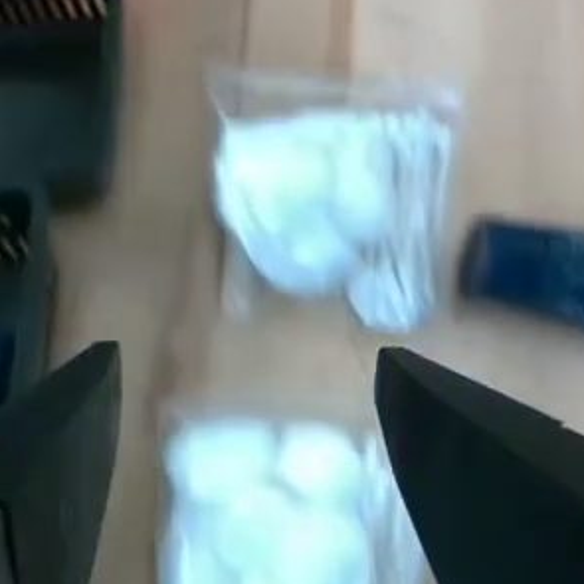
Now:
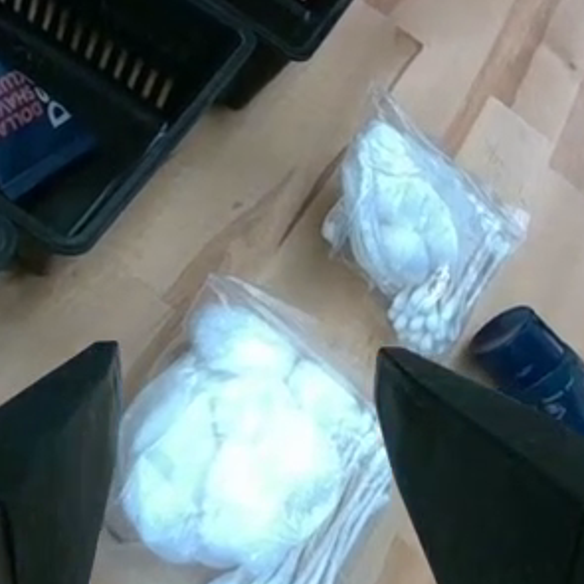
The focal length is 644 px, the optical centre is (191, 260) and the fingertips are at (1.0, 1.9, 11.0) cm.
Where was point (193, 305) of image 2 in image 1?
[159, 450]
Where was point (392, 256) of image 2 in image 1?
[313, 271]
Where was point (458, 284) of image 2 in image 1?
[404, 230]
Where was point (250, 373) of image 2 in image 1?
[237, 491]
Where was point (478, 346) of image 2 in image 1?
[465, 281]
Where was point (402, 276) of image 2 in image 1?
[335, 280]
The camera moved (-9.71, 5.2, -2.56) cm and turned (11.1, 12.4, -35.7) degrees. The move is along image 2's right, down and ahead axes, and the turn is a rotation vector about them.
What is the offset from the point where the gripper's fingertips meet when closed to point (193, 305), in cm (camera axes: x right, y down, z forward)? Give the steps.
Same point in image 1: (159, 450)
Lens distortion: small
Without the rotation = (159, 450) rotated by (-11.1, -12.4, 35.7) degrees = (-146, 493)
Shift in x = -146 − 193 = -339 px
Pixels from centre = -146 − 191 = -337 px
Depth = (focal length × move right − pixels from centre × move ahead) ÷ shift = (644 × (-9.71) − (-337) × (-2.56)) ÷ (-339) = (-6253.24 − 862.72) ÷ (-339) = -7115.96 ÷ (-339) = 21.0 cm
Right of the camera = (x − centre x) × depth ÷ focal length = (193 − 191) × 21.0 ÷ 644 = 0.1 cm
Down from the camera = (y − centre y) × depth ÷ focal length = (305 − 260) × 21.0 ÷ 644 = 1.5 cm
From the fingertips = (right, down, depth) − fingertips = (0.1, 1.5, 21.0) − (1.0, 1.9, 11.0) = (-0.9, -0.4, 10.0) cm
Would the fingertips close on that exact spot? no
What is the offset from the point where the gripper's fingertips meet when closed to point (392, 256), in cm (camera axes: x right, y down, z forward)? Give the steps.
Same point in image 1: (313, 271)
Lens distortion: small
Without the rotation = (313, 271) rotated by (-11.1, -12.4, 35.7) degrees = (114, 418)
Shift in x = 114 − 392 = -278 px
Pixels from centre = 114 − 191 = -77 px
Depth = (focal length × move right − pixels from centre × move ahead) ÷ shift = (644 × (-9.71) − (-77) × (-2.56)) ÷ (-278) = (-6253.24 − 197.12) ÷ (-278) = -6450.36 ÷ (-278) = 23.2 cm
Right of the camera = (x − centre x) × depth ÷ focal length = (392 − 191) × 23.2 ÷ 644 = 7.2 cm
Down from the camera = (y − centre y) × depth ÷ focal length = (256 − 260) × 23.2 ÷ 644 = -0.1 cm
From the fingertips = (right, down, depth) − fingertips = (7.2, -0.1, 23.2) − (1.0, 1.9, 11.0) = (6.2, -2.0, 12.2) cm
Would the fingertips close on that exact spot? no
